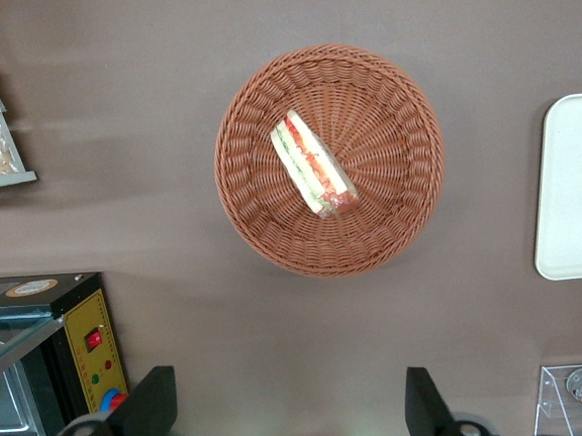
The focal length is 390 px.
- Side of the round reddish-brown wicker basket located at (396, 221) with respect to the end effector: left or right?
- The round reddish-brown wicker basket located at (396, 221)? right.
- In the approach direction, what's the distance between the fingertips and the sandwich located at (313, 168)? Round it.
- About 12 inches.
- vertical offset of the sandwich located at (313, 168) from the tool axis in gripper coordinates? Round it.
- Move 4 inches up.
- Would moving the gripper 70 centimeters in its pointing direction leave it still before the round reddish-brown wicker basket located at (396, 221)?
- no
